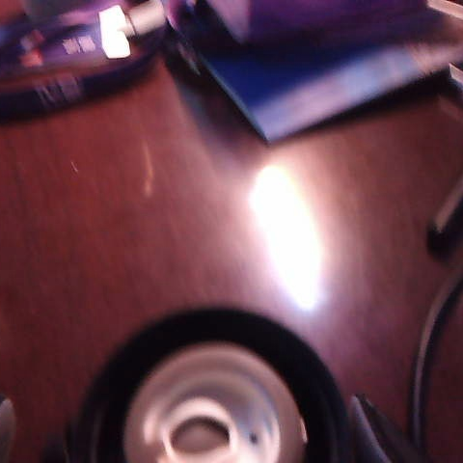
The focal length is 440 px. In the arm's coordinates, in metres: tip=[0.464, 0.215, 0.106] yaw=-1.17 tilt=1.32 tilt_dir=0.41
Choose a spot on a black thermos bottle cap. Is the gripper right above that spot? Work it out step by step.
Black thermos bottle cap: pixel (210, 390)
Where the gripper would land: (185, 415)
Error right in the picture ≈ 0.006 m
Error up in the picture ≈ 0.006 m
Picture right, in the arm's axes = (cos(yaw), sin(yaw)) = (cos(-1.17), sin(-1.17)) = (0.390, -0.921)
Picture up, in the arm's axes = (-sin(yaw), cos(yaw)) = (0.921, 0.390)
Move = error right × picture right + error up × picture up = 0.006 × (0.390, -0.921) + 0.006 × (0.921, 0.390) = (0.008, -0.003) m
Target = tip + move = (0.464, 0.215) + (0.008, -0.003) = (0.472, 0.212) m
Length of the move = √(0.008² + (-0.003)²) = 0.009 m
Lined up (within 0.02 m)? 0.009 < 0.02, so yes
